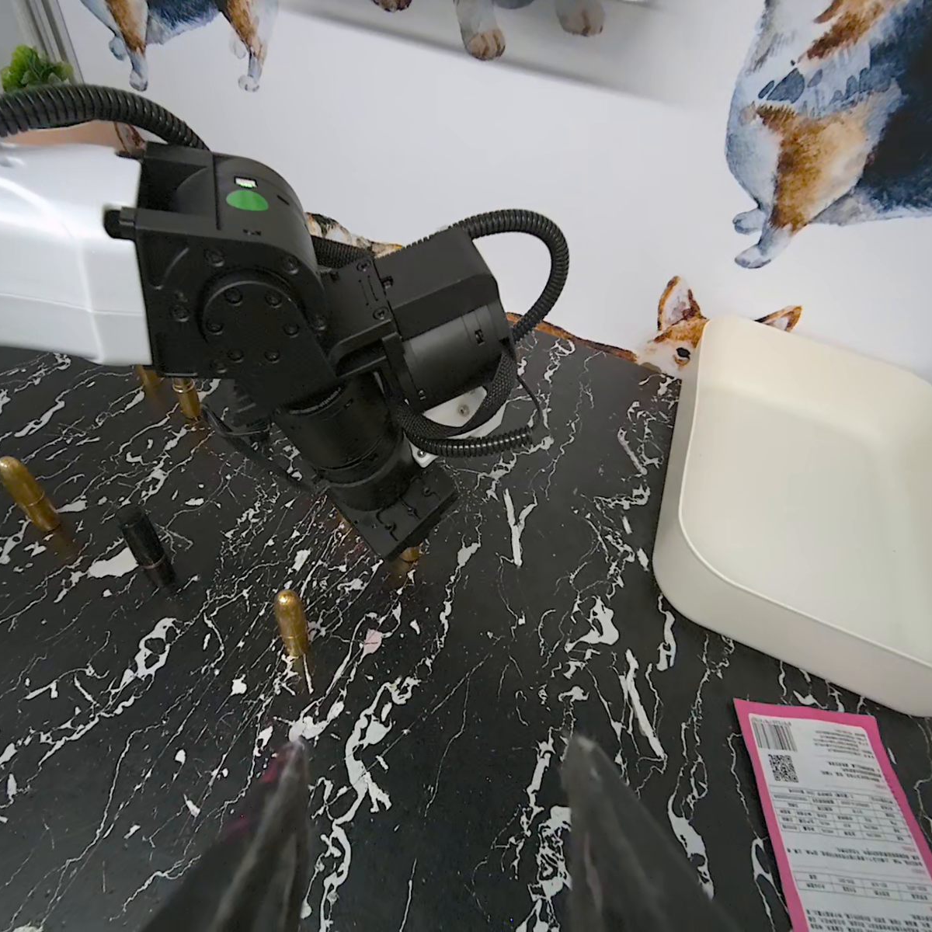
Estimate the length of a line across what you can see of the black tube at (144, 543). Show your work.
Real size ≈ 7.0 cm
Endpoints: (125, 504), (166, 586)
Size in pixels = √((166 − 125)² + (586 − 504)²) = 92 px
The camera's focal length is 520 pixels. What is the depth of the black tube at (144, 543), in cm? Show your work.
Distance from the camera = focal length × real size ÷ size in pixels = 520 × 7.0 ÷ 92 = 39.6 cm
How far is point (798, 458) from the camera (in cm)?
56.6
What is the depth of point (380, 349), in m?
0.234
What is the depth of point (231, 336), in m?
0.183
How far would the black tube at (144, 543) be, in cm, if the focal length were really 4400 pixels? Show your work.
Distance from the camera = focal length × real size ÷ size in pixels = 4400 × 7.0 ÷ 92 = 334.8 cm
